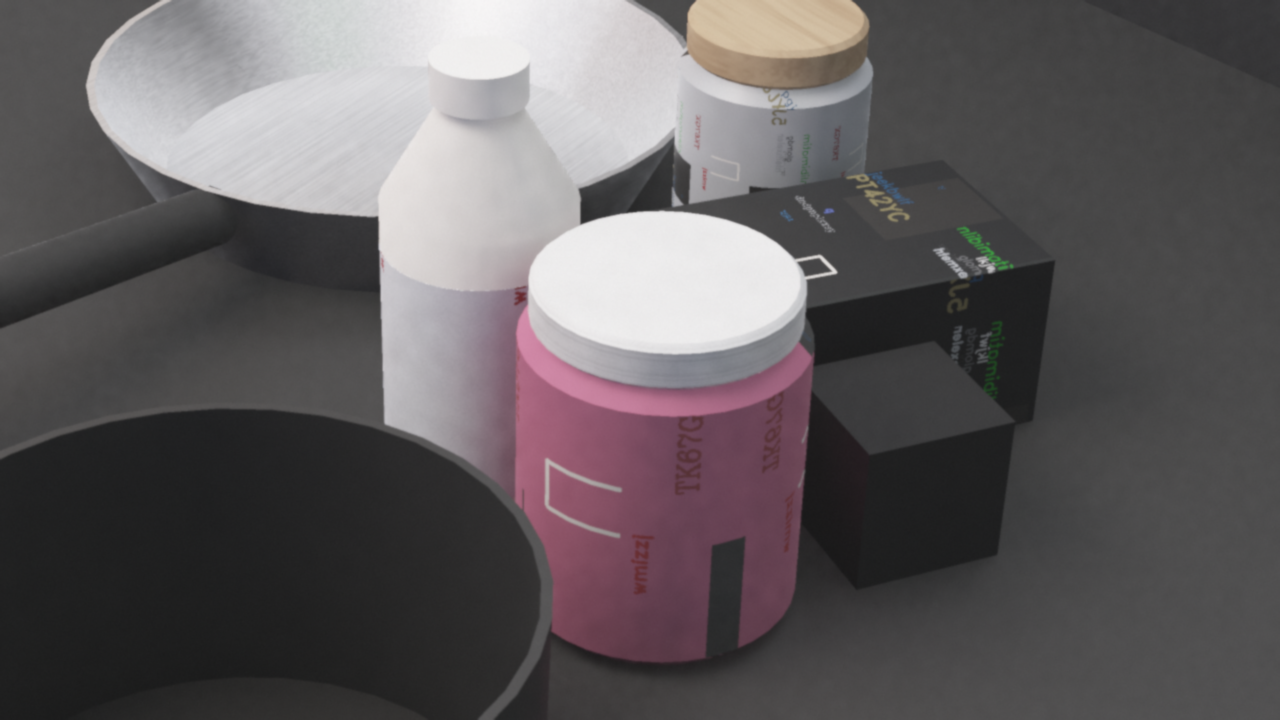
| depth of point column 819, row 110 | 842 mm. |
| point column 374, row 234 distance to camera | 862 mm. |
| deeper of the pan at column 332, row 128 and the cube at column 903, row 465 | The pan. |
